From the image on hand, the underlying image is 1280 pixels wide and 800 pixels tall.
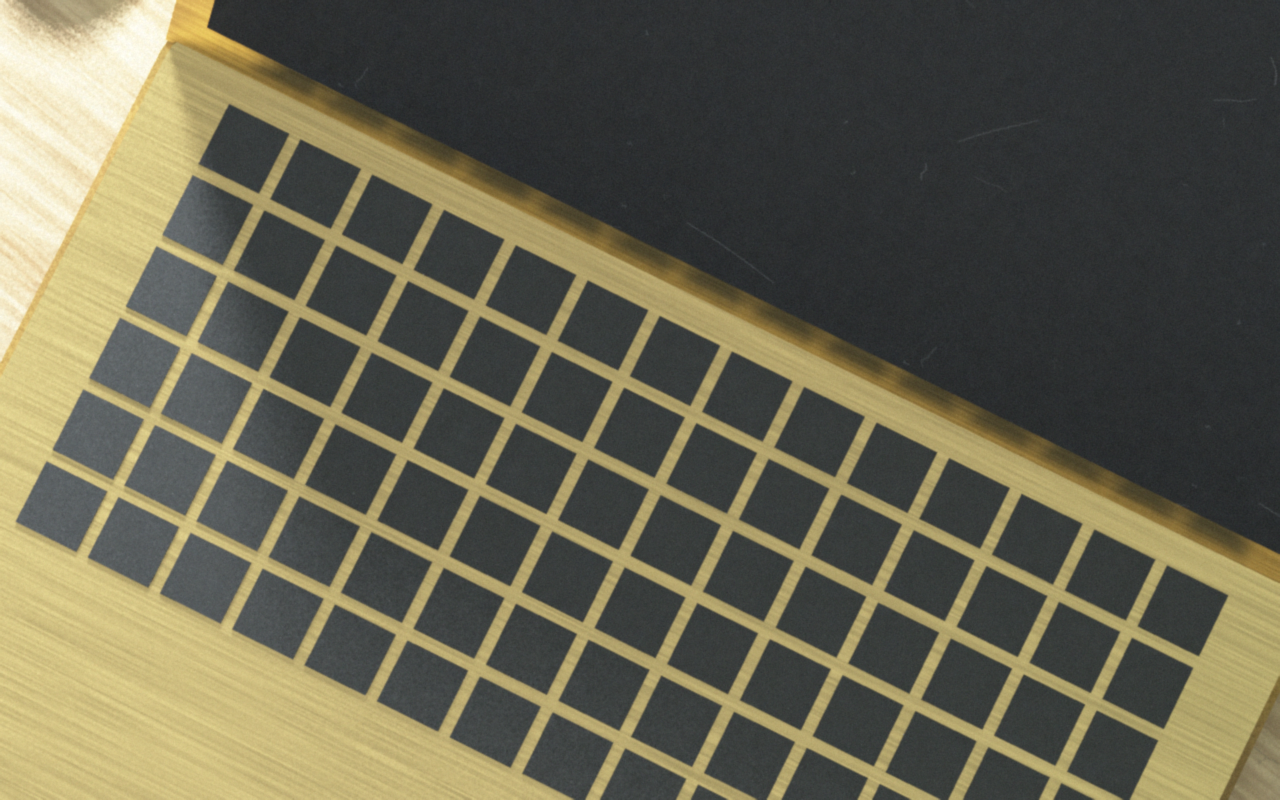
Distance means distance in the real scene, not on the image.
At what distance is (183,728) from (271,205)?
12.5cm

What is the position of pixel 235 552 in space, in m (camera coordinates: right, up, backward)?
(-0.095, -0.036, -1.183)

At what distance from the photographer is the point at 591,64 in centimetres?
114.8

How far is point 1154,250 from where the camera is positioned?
1.122 metres

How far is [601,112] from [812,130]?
5.3 cm

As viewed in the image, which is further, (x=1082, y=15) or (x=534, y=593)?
(x=534, y=593)

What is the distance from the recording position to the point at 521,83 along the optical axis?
3.811ft

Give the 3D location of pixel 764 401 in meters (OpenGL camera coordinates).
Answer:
(0.029, 0.000, -1.187)

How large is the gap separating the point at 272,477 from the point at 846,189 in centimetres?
15.4

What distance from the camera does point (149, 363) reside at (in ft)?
3.895

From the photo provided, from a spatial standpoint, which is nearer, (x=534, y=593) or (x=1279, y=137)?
(x=1279, y=137)

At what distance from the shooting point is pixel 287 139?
1.194 meters

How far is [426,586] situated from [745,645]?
0.076 m

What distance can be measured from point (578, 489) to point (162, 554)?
9.9cm

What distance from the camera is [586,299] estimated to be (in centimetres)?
118.9

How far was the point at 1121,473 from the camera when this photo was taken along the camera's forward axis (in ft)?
3.861

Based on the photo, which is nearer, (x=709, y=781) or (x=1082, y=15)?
(x=1082, y=15)

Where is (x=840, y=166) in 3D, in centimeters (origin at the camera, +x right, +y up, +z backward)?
(4.5, 5.3, -114.1)

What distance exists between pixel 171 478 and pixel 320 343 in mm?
47

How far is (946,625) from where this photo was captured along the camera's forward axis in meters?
1.182

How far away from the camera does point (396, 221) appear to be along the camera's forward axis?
3.908 ft
